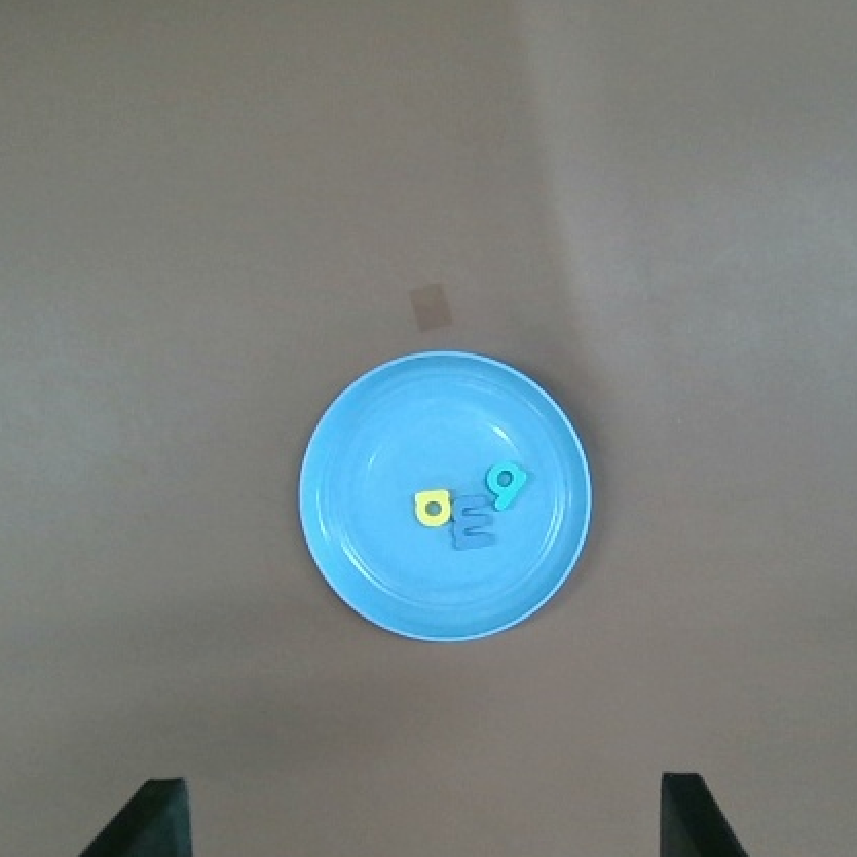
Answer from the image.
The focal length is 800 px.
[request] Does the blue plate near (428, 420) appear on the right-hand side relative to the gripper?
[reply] Nope
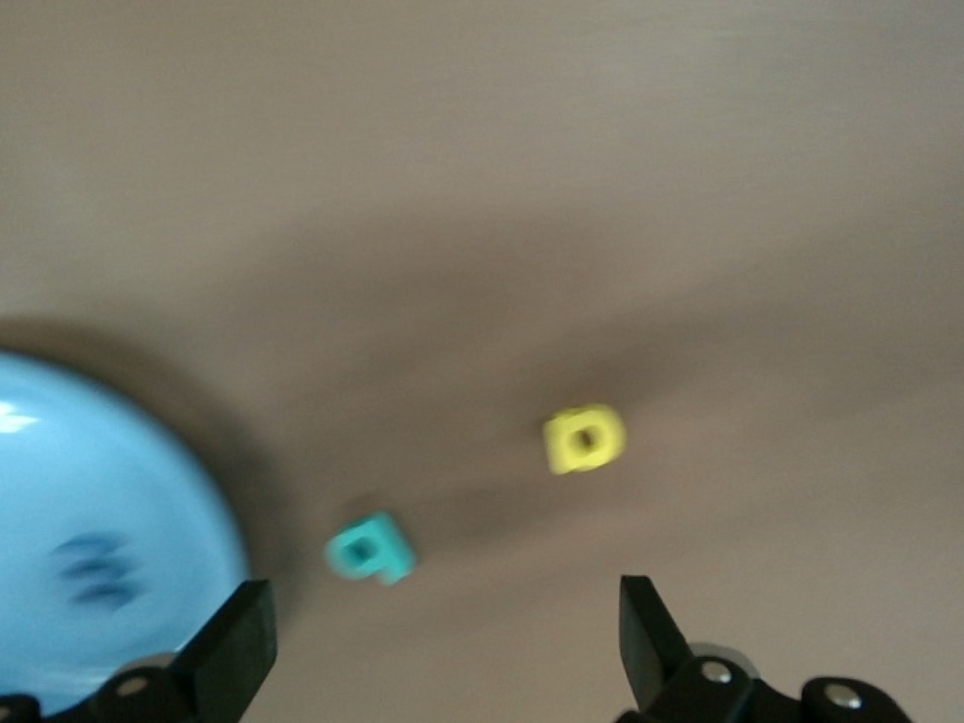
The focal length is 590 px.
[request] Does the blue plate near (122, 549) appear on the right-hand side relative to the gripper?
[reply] Nope
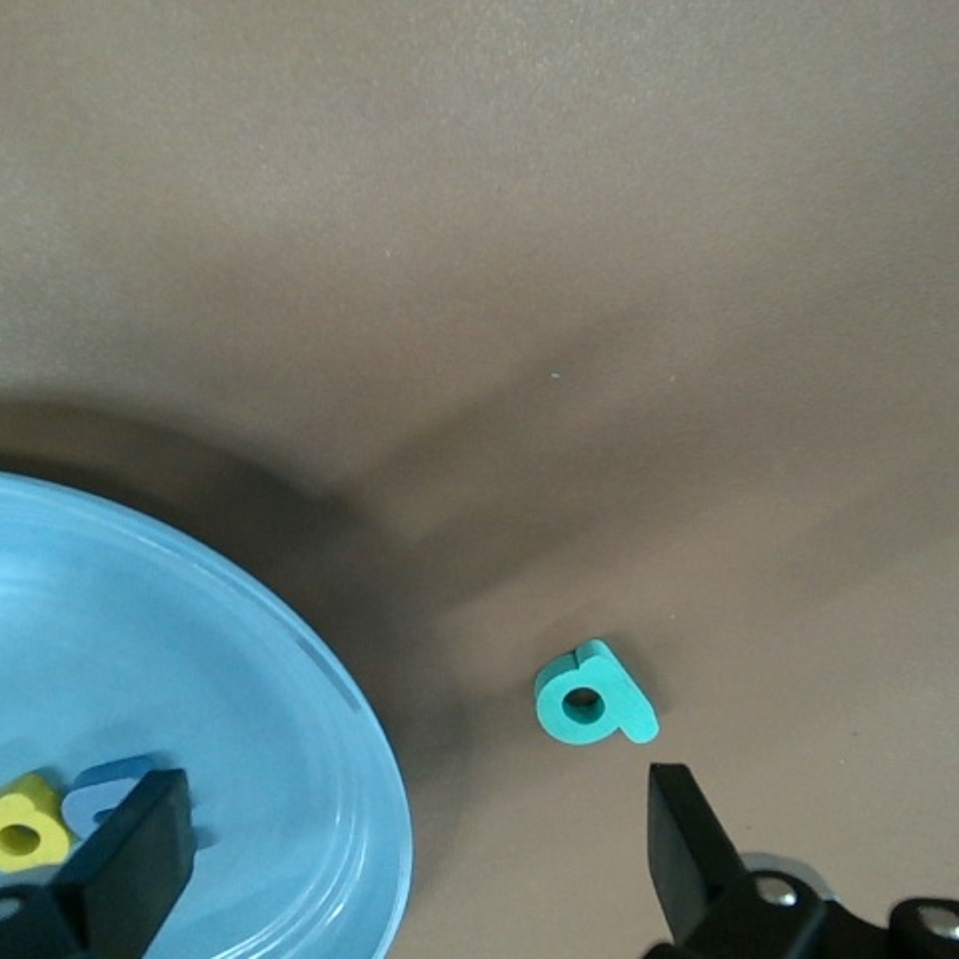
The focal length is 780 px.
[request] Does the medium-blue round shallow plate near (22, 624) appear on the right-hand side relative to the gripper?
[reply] Nope
